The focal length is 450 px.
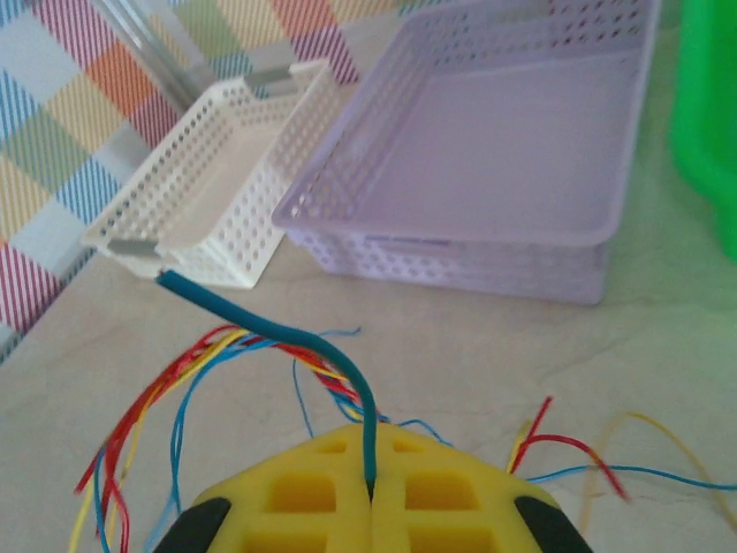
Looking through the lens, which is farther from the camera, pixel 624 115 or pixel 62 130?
pixel 62 130

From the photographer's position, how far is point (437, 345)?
13.22 inches

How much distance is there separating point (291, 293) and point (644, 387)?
29.1 cm

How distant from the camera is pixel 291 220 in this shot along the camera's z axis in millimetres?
359

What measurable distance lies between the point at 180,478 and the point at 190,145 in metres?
0.427

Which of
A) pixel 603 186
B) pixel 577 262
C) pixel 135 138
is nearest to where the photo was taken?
pixel 577 262

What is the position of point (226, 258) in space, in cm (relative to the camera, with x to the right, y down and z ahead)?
(-12.6, -1.8, 41.8)

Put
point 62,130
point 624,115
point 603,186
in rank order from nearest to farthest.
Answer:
point 603,186, point 624,115, point 62,130

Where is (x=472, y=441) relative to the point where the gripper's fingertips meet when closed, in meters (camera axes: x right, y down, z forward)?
(0.067, 0.068, 0.191)

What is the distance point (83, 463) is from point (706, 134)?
1.717 feet

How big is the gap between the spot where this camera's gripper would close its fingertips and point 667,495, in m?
0.220

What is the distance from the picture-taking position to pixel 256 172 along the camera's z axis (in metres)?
0.436

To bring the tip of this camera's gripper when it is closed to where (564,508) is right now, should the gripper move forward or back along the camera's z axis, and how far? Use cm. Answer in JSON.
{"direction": "forward", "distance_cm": 15.0}

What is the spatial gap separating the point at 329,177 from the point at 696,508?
0.348 meters

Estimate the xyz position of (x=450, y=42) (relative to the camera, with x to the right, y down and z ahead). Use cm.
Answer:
(10.1, -27.2, 51.9)

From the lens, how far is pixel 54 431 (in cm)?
44.3

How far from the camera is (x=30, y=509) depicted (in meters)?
0.392

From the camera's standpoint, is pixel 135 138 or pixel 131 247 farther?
pixel 135 138

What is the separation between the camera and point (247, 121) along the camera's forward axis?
25.64 inches

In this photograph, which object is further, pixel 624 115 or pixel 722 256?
pixel 624 115

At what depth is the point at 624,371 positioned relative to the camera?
0.898 feet

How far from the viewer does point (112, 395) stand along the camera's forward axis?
441 millimetres

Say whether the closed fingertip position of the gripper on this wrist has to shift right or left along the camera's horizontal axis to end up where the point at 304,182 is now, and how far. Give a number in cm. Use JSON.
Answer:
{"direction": "left", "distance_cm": 5.2}

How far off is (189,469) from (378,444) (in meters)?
0.329

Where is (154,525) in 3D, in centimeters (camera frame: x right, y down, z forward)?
(-15.6, 18.5, 33.5)

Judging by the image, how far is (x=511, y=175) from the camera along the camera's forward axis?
409 mm

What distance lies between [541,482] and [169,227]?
0.510m
